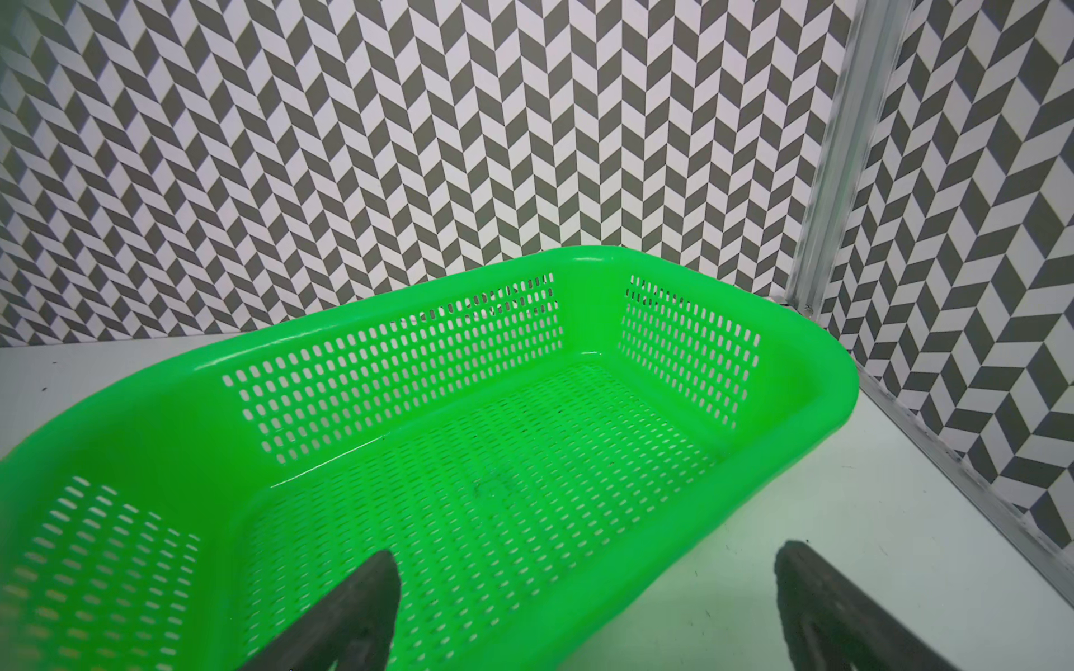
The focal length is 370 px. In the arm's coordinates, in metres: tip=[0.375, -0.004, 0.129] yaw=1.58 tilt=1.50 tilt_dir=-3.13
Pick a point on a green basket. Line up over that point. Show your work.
Green basket: at (523, 420)
Going straight down, the gripper lands at: (569, 641)
Error right in the picture: about -0.037 m
Error up in the picture: about 0.182 m
Picture right, in the arm's axes = (cos(yaw), sin(yaw)) = (cos(1.58), sin(1.58)) = (-0.009, 1.000)
Picture up, in the arm's axes = (-sin(yaw), cos(yaw)) = (-1.000, -0.009)
Move = error right * picture right + error up * picture up = -0.037 * (-0.009, 1.000) + 0.182 * (-1.000, -0.009) = (-0.182, -0.039) m
Goal = tip + move = (0.375, -0.004) + (-0.182, -0.039) = (0.193, -0.043) m
Length of the move = sqrt((-0.182)^2 + (-0.039)^2) = 0.186 m
Already lined up (within 0.02 m)? 0.186 >= 0.02, so no
